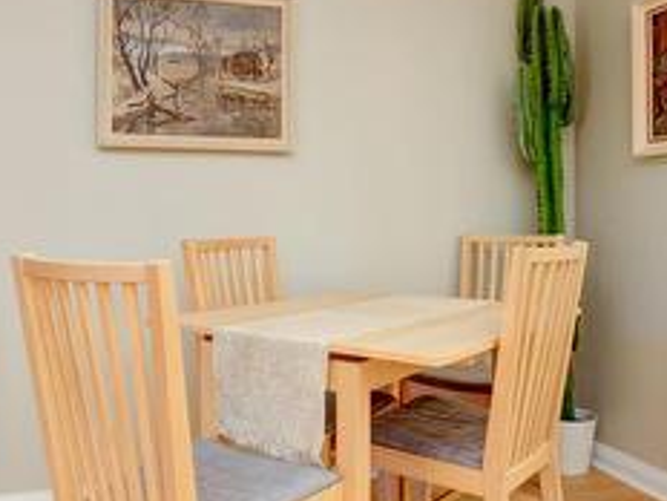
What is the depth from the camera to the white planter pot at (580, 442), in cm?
298.0
